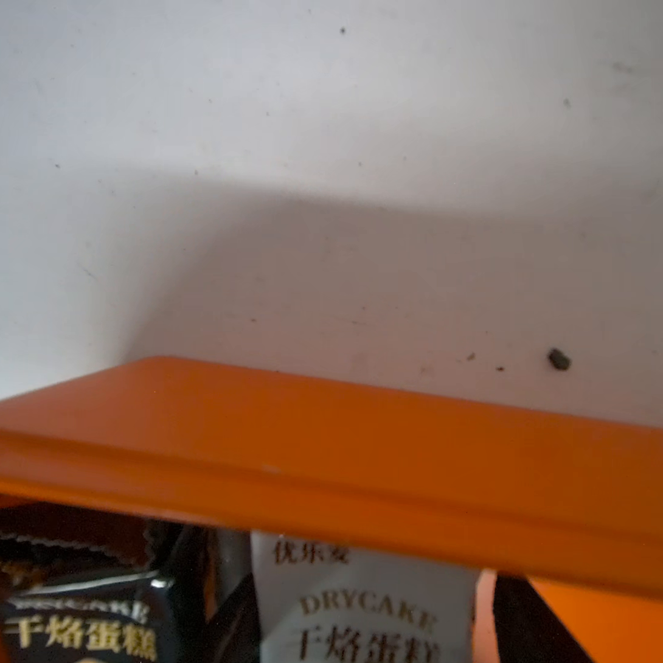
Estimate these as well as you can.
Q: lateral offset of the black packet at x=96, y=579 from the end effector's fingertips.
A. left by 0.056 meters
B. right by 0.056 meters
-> A. left by 0.056 meters
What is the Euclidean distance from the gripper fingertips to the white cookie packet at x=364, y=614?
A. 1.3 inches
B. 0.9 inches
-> B. 0.9 inches
